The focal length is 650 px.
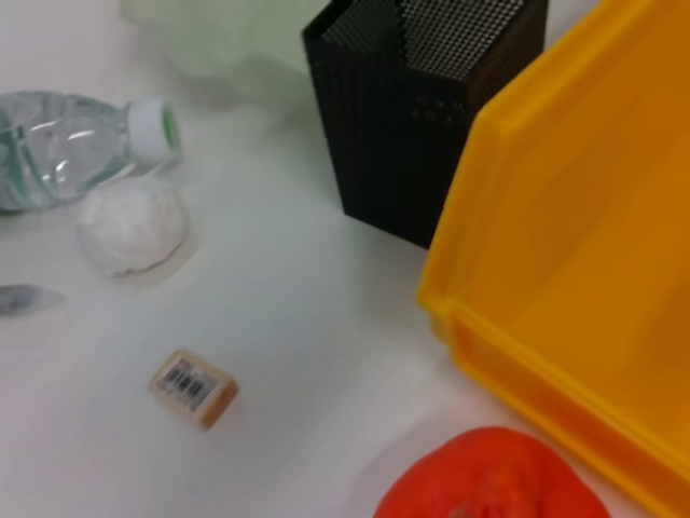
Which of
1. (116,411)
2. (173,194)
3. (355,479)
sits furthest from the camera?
(173,194)

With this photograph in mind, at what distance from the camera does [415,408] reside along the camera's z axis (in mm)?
273

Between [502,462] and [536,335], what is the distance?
94mm

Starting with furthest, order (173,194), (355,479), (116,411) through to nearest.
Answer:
(173,194)
(116,411)
(355,479)

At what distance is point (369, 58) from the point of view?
0.24 m

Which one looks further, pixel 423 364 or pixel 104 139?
pixel 104 139

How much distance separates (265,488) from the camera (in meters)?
0.26

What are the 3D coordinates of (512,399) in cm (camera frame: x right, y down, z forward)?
(5.8, 5.0, 23.7)

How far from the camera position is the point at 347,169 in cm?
30.1

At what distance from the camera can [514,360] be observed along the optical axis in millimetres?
216

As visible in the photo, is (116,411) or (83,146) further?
(83,146)

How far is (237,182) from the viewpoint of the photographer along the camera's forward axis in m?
0.36

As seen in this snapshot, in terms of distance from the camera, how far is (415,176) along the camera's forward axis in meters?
0.28

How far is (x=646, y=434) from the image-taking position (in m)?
0.19

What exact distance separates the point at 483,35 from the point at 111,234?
190 millimetres

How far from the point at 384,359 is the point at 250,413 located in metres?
0.06

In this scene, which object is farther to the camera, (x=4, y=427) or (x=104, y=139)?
(x=104, y=139)

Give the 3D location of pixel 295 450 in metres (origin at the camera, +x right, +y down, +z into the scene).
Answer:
(-0.023, 0.078, 0.270)

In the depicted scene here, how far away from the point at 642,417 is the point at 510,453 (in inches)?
3.23

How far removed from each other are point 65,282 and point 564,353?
0.25 meters

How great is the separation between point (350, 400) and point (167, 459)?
80 millimetres

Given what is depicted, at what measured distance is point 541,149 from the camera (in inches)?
8.70

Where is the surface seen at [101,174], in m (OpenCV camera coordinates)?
(-0.133, -0.046, 0.349)
